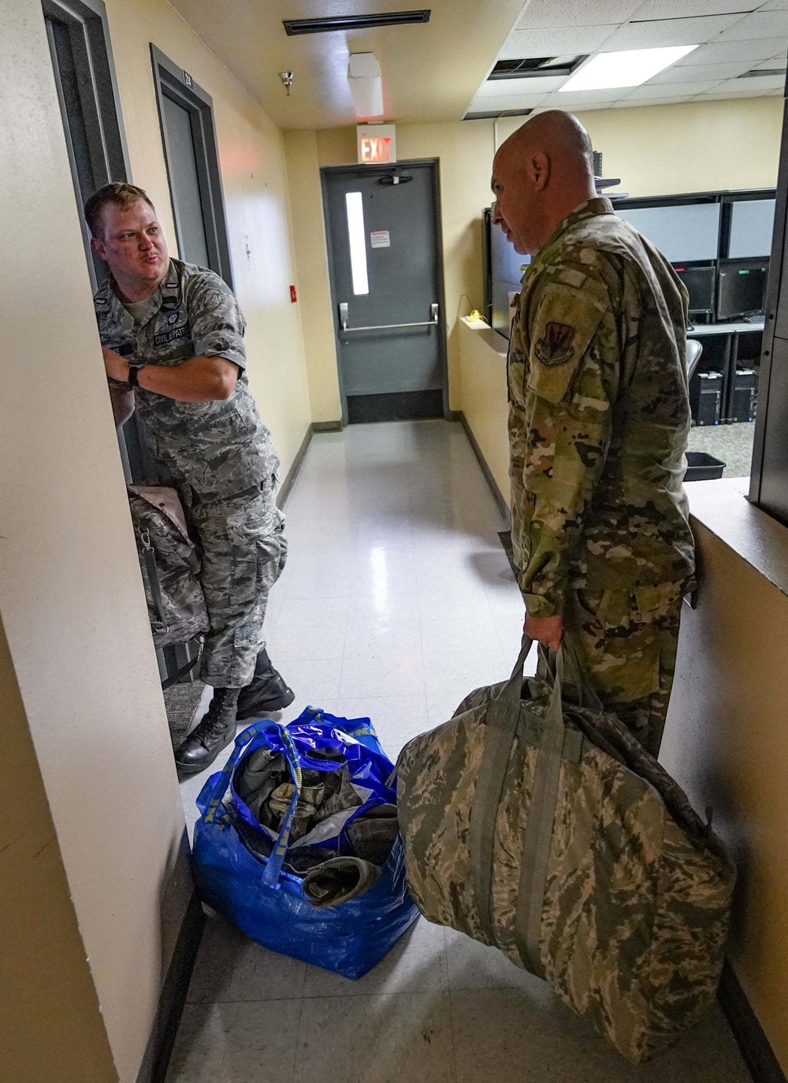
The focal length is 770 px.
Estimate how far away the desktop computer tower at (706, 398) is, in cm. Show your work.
Endpoints: (706, 372), (706, 426)
Physical size ≈ 39.6 cm
Apparent size = 426 − 372 = 54 px
Depth = focal length × physical size / apparent size = 770 × 39.6 / 54 = 564.7 cm
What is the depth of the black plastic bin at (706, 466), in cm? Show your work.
Endpoints: (686, 466), (725, 466)
Physical size ≈ 14.0 cm
Apparent size = 725 − 686 = 39 px
Depth = focal length × physical size / apparent size = 770 × 14.0 / 39 = 276.4 cm
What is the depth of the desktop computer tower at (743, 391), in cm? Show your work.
Endpoints: (746, 367), (741, 422)
Physical size ≈ 41.1 cm
Apparent size = √((746 − 741)² + (422 − 367)²) = 55 px
Depth = focal length × physical size / apparent size = 770 × 41.1 / 55 = 575.4 cm
